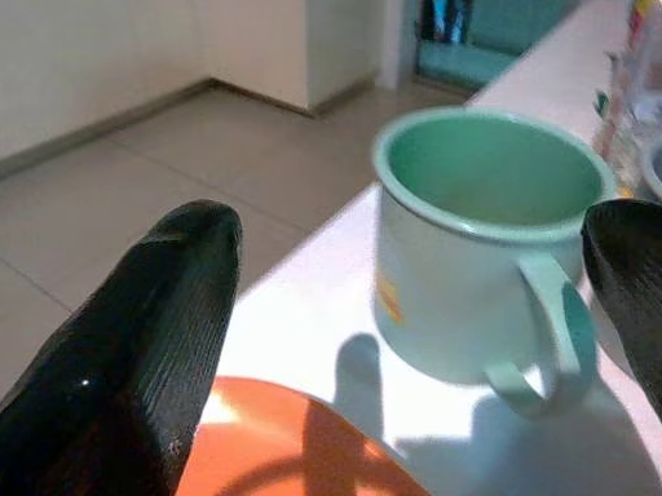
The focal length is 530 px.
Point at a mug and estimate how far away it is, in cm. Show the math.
Pixel: (488, 191)
Edges: (469, 383), (501, 112)
Apparent size = √((501 - 469)² + (383 - 112)²) = 273 px
True size ≈ 10.4 cm
Distance from the camera = focal length × true size / apparent size = 530 × 10.4 / 273 = 20.2 cm
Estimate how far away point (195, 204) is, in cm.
9.4
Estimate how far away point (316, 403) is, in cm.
16.6
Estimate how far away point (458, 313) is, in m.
0.171
